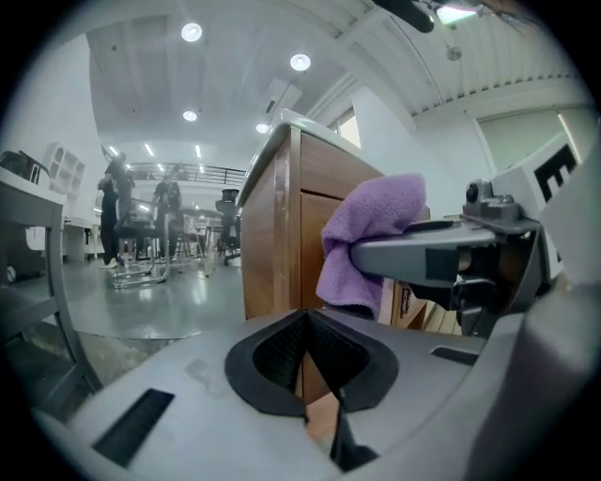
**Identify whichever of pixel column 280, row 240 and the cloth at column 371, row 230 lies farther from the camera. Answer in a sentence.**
Between pixel column 280, row 240 and the cloth at column 371, row 230, the greater distance from the camera belongs to pixel column 280, row 240.

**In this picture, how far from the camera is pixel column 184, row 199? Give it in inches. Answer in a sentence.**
The camera is separated from pixel column 184, row 199 by 164.5 inches.

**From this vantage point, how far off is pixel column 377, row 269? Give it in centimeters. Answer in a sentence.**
Measured from the camera, pixel column 377, row 269 is 9.4 centimeters away.

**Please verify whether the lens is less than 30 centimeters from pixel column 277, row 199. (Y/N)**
Y.

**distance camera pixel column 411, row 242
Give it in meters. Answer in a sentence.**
Pixel column 411, row 242 appears at a camera distance of 0.076 meters.

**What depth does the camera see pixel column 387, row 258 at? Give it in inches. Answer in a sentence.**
Seen from the camera, pixel column 387, row 258 lies at a depth of 3.4 inches.

